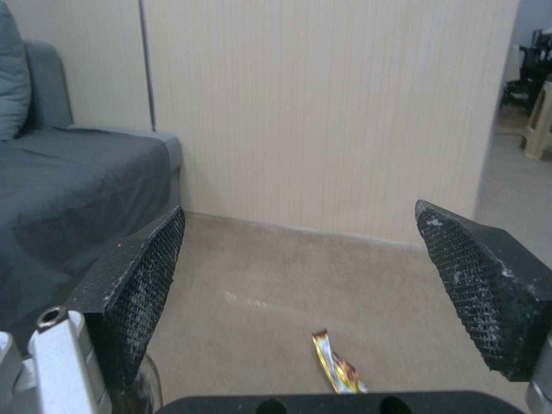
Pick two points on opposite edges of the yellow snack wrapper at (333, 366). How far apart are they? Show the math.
Real size ≈ 5.5 cm
Endpoints: (324, 372), (345, 360)
Size in pixels = √((345 − 324)² + (372 − 360)²) = 24 px
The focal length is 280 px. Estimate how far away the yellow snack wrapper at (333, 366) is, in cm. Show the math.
Depth = focal length × real size / size in pixels = 280 × 5.5 / 24 = 64.2 cm
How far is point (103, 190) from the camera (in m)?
0.825
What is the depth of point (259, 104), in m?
1.116
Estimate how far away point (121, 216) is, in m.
0.902
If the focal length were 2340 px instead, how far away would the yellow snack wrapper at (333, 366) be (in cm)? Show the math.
Depth = focal length × real size / size in pixels = 2340 × 5.5 / 24 = 536.2 cm
